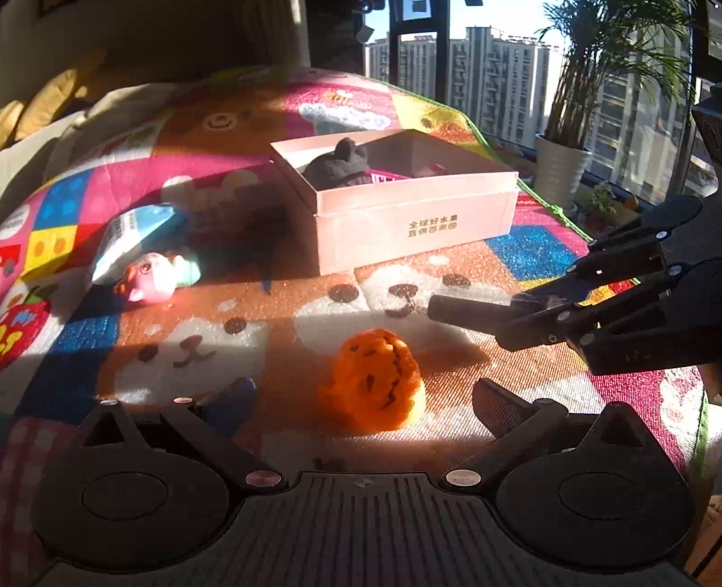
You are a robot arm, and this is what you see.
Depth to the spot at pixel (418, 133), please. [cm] 40.9 centimetres
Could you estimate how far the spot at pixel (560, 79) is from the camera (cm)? 127.7 centimetres
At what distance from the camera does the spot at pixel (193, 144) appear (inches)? 15.6 inches
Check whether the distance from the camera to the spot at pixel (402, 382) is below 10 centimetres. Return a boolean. false
